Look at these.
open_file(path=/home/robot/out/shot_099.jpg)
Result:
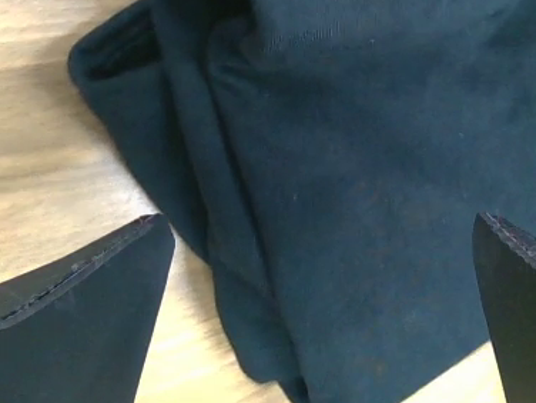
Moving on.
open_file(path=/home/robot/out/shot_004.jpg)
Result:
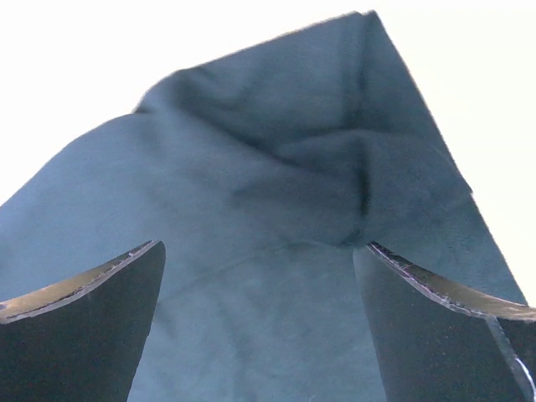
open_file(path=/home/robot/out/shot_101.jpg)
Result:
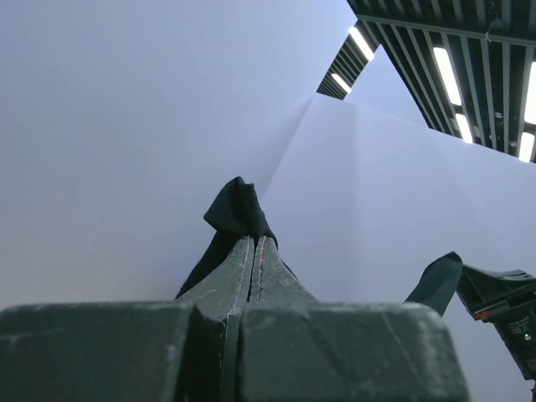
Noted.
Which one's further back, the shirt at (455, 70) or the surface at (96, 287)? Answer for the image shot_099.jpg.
The shirt at (455, 70)
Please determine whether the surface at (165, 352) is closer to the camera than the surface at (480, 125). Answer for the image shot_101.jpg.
Yes
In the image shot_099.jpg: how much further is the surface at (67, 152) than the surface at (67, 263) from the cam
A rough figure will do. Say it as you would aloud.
Sixty-three millimetres
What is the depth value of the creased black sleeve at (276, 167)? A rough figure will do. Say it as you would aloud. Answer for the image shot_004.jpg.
One hundred eighty-five millimetres
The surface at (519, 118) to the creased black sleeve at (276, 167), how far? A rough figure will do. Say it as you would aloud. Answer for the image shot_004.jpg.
One hundred fifteen millimetres
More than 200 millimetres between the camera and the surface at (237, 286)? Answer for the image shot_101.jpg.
No
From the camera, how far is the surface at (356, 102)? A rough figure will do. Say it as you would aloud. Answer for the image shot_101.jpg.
One thousand one hundred seventy-six millimetres
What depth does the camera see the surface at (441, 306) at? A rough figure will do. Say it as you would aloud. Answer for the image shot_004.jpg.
Seventy-five millimetres
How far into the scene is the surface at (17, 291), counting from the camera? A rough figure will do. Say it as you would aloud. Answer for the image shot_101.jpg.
Seven hundred sixty-seven millimetres
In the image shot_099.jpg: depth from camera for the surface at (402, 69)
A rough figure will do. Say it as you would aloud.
One hundred eighty-eight millimetres
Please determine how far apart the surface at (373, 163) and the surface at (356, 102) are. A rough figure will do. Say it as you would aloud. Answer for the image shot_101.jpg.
Two hundred seventy-four millimetres
